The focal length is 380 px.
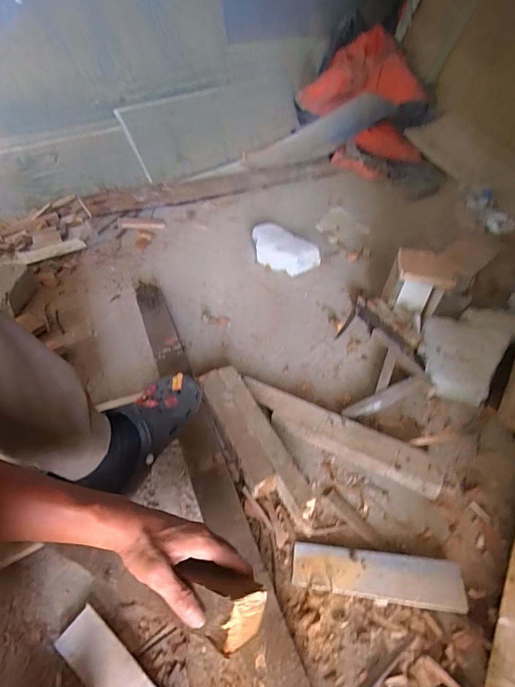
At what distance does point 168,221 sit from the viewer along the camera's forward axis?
1.277 m

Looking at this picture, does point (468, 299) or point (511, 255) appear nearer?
point (468, 299)

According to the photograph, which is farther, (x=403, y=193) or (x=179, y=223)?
(x=403, y=193)

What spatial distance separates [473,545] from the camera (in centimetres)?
60.0

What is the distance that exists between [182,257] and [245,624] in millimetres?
998

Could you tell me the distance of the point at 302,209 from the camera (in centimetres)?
139.0

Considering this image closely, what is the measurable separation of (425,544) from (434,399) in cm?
30.1

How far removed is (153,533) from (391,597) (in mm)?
369

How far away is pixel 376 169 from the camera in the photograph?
168.8 centimetres

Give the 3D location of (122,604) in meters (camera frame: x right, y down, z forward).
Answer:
(-0.189, 0.363, 0.525)

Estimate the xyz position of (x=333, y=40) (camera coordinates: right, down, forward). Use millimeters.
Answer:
(422, -1686, 2099)

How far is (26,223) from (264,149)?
1.114 m

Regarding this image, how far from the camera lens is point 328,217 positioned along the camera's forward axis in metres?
1.373

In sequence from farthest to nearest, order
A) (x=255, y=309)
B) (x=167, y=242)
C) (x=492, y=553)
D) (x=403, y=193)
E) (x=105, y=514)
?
(x=403, y=193)
(x=167, y=242)
(x=255, y=309)
(x=492, y=553)
(x=105, y=514)

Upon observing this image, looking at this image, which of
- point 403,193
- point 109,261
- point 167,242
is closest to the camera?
point 109,261

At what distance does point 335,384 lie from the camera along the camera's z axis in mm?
853

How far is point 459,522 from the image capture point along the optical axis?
0.625 meters

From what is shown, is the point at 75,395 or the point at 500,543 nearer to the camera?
the point at 75,395

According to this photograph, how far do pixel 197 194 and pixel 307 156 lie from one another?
637 mm

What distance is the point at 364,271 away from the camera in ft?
3.635

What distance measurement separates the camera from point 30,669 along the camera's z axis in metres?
0.475

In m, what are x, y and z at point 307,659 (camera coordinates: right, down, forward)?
(0.065, 0.411, 0.490)

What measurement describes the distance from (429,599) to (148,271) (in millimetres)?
972
